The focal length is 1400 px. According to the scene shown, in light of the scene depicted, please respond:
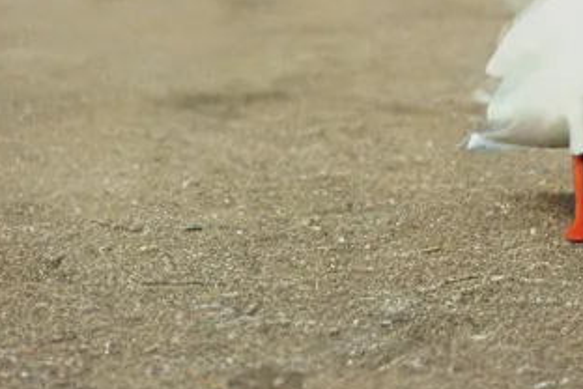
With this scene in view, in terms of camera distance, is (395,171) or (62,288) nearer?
(62,288)

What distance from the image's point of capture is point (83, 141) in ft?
11.9

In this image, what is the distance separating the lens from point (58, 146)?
3.58m

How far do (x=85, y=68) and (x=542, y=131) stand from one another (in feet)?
7.44

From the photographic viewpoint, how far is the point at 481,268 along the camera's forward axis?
98.7 inches

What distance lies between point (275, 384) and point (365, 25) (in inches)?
137

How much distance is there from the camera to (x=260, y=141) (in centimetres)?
360

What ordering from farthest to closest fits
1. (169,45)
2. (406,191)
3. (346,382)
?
(169,45), (406,191), (346,382)

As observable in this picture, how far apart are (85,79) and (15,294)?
196cm

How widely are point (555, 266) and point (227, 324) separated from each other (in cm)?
60

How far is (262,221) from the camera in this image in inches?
114

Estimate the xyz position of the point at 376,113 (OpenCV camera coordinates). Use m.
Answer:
(0.24, -0.23, 3.87)

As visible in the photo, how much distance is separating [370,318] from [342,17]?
3.42 meters

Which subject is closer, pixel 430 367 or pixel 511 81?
pixel 430 367

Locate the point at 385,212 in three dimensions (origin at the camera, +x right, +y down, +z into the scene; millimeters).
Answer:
(197, 37, 2918)

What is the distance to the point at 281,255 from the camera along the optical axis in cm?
267

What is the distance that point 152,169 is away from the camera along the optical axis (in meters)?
3.34

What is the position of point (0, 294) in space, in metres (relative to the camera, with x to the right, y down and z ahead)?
(-0.50, 0.17, 2.53)

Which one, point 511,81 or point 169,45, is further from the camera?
point 169,45

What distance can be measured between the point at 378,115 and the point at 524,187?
0.86 metres

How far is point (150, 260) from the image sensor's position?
267 centimetres

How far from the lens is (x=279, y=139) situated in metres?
3.61

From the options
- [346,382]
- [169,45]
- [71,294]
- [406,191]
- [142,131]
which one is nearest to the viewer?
[346,382]
